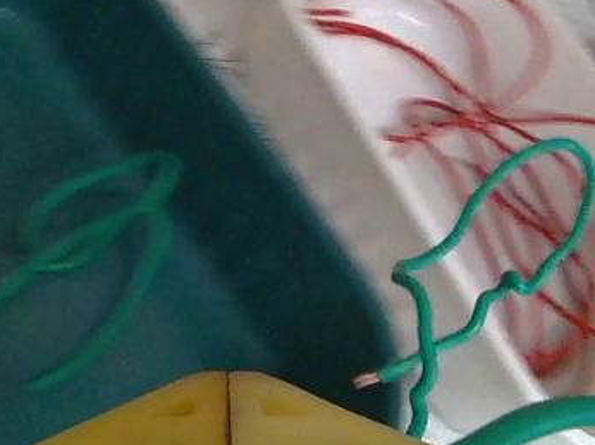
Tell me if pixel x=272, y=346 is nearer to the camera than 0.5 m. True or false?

True

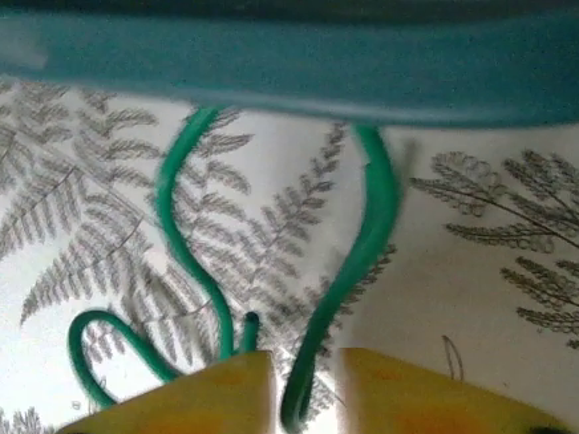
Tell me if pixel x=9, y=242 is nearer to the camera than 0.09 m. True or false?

False

